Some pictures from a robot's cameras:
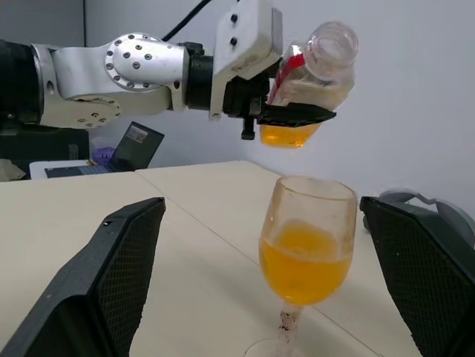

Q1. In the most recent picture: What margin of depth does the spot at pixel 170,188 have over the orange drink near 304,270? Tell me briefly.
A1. by 44.4 cm

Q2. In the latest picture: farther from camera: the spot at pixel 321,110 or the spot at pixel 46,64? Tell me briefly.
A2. The spot at pixel 321,110, it's more distant.

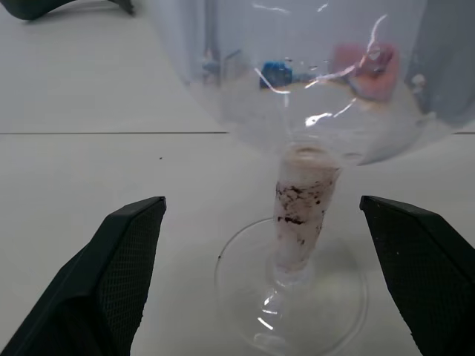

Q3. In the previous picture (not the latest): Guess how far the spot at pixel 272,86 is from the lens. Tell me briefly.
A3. I'd say 25.1 cm.

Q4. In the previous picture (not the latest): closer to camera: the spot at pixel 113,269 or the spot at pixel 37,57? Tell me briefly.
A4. The nearer one is the spot at pixel 113,269.

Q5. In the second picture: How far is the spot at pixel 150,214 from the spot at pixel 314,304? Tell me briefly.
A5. 8.9 cm

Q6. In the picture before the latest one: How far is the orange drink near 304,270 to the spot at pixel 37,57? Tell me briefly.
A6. Estimated: 23.9 cm.

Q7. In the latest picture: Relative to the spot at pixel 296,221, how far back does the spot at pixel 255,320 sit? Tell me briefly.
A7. Depth difference is 3.2 cm.

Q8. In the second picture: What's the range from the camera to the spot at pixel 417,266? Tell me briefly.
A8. Looks like 7.2 cm.

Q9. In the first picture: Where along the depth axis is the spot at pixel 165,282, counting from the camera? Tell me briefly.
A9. Around 34.1 cm.

